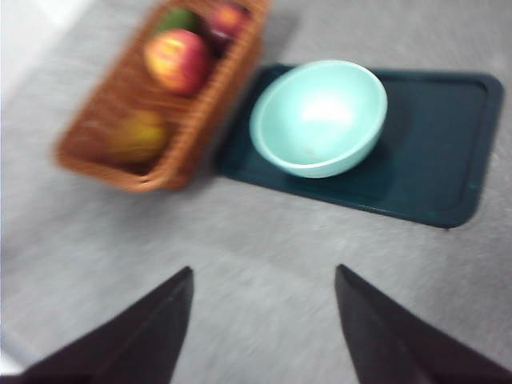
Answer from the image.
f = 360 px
The TCP reaches the bowl at 317,119 after a tool-frame translation of 59 mm to the right, 3 mm up and 290 mm forward.
The horizontal offset in the image from the tool tip to the black plate at 422,174 is 144 mm to the right.
The fingertips would come level with the black plate at 422,174 after a forward move of 206 mm.
Ignoring sideways offset, the wicker basket at 126,90 is ahead of the fingertips along the gripper's pointing direction by 408 mm.
